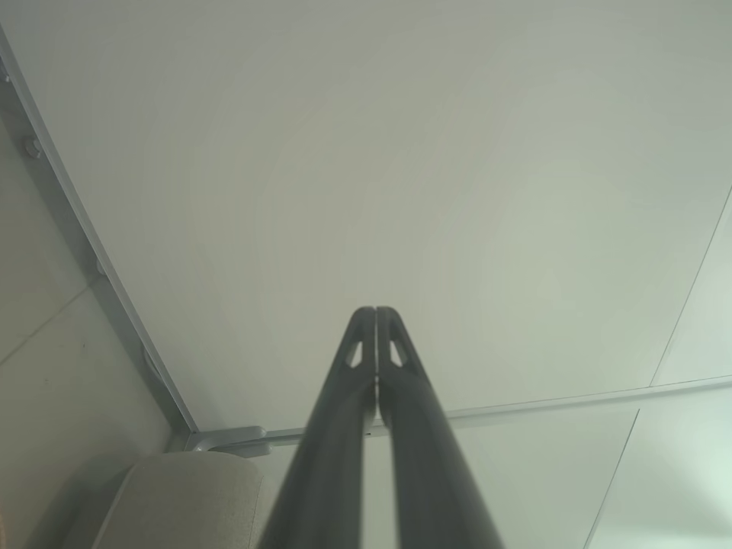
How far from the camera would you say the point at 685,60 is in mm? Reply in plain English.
The distance between the lens and the point at 685,60 is 543 mm.
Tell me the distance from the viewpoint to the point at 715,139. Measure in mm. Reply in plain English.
Looking through the camera, the point at 715,139 is about 599 mm away.
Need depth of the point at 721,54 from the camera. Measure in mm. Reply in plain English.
Looking through the camera, the point at 721,54 is about 537 mm away.
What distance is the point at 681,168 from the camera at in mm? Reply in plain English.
The estimated depth of the point at 681,168 from the camera is 624 mm.
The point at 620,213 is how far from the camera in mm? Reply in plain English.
The point at 620,213 has a depth from the camera of 668 mm.
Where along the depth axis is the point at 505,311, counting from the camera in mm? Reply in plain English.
In this image, the depth of the point at 505,311 is roughly 775 mm.
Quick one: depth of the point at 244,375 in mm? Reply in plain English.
Measured from the camera, the point at 244,375 is 849 mm away.
